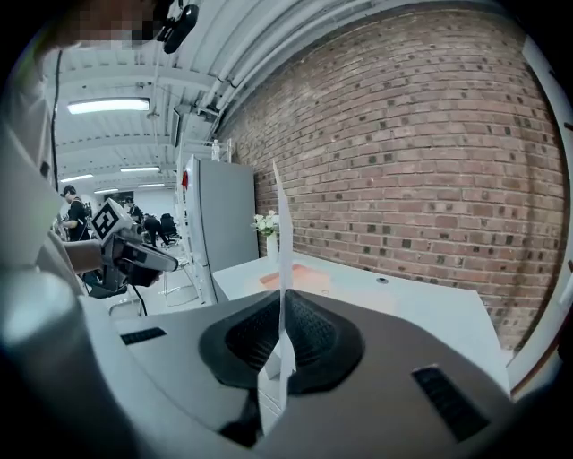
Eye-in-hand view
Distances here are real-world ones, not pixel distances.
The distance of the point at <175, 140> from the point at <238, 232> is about 283 centimetres.
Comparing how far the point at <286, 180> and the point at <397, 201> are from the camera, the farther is the point at <286, 180>.
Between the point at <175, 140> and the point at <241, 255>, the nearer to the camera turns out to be the point at <241, 255>.
